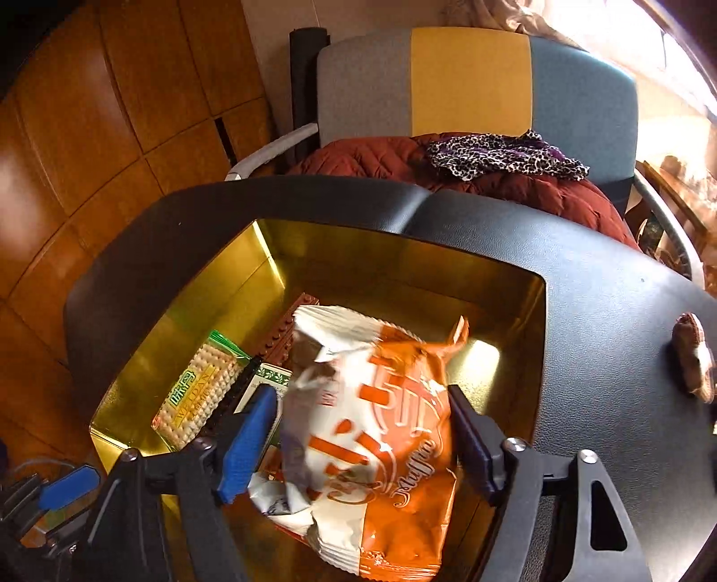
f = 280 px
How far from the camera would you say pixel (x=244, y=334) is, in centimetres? The depth is 23.5 cm.
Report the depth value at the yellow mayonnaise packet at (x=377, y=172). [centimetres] The camera can't see the yellow mayonnaise packet from here.
